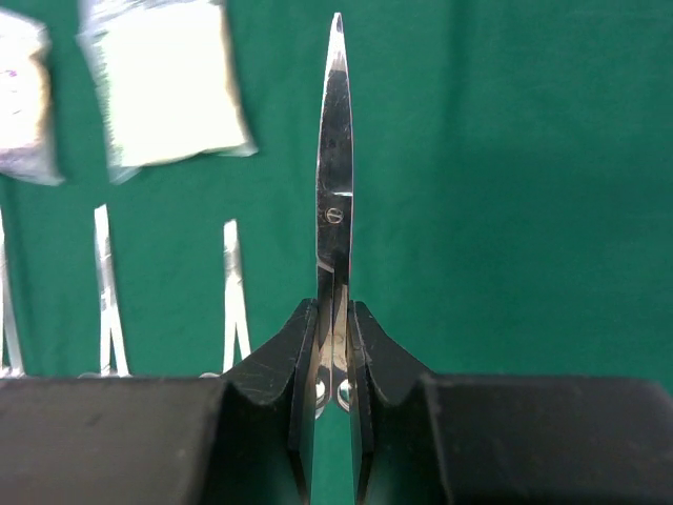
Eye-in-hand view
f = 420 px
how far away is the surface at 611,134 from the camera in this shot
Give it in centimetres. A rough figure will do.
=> 24
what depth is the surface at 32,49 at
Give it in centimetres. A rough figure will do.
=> 26
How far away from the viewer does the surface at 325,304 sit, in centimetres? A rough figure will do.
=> 13
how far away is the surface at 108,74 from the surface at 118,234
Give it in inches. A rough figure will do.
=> 4
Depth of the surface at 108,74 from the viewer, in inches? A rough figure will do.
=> 10
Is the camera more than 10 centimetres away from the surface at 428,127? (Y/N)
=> Y
